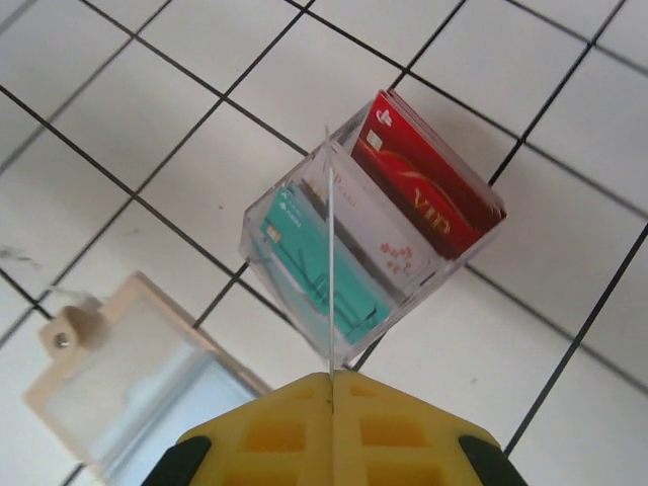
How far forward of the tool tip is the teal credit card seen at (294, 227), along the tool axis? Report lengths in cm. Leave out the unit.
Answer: 14.3
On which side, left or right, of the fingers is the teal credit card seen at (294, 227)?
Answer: left
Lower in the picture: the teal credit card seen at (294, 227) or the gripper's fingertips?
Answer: the gripper's fingertips
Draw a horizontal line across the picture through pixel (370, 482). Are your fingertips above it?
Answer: yes
